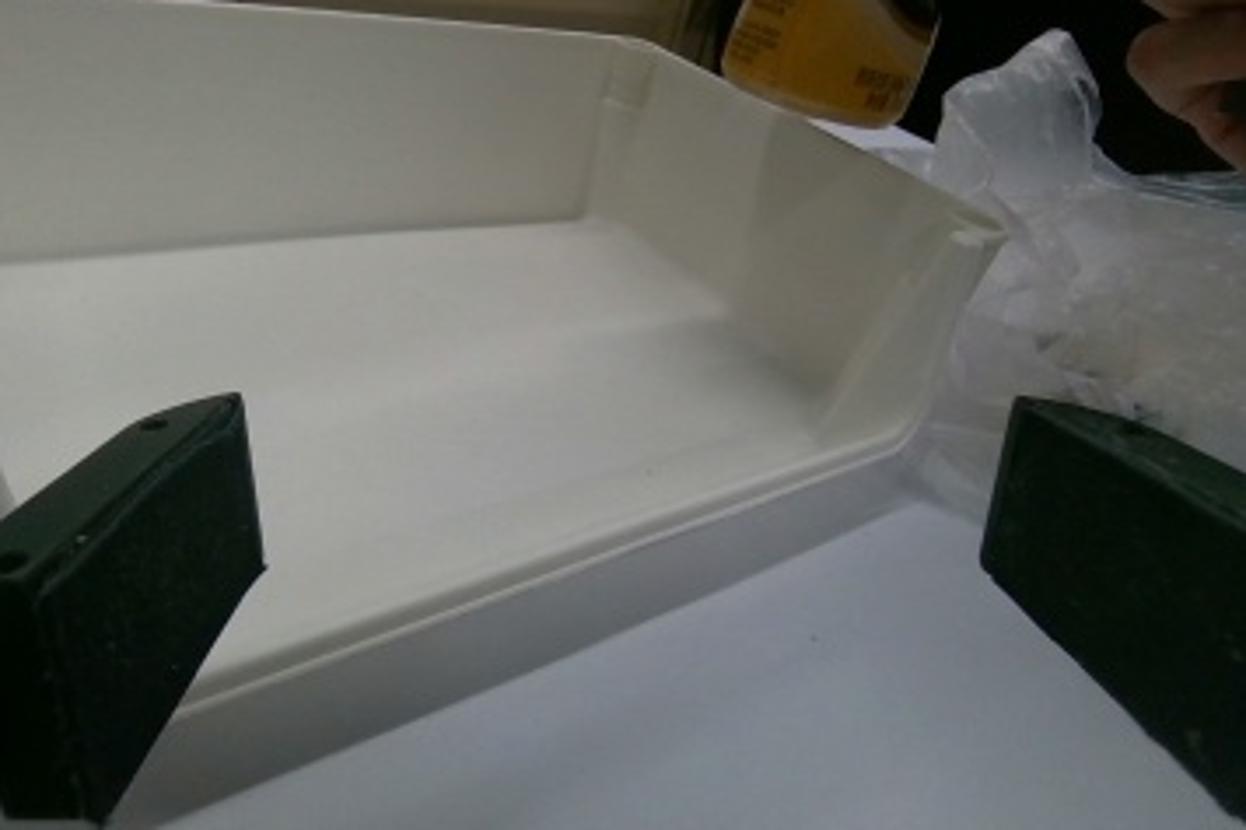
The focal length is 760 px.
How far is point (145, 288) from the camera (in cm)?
25.5
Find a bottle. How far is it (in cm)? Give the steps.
Location: (827, 47)
Edges: (726, 57), (925, 57)
Apparent size = 925 - 726 = 199 px
True size: about 5.9 cm
Depth = focal length * true size / apparent size = 760 * 5.9 / 199 = 22.5 cm
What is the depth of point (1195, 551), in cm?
6.8
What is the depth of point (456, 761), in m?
0.153
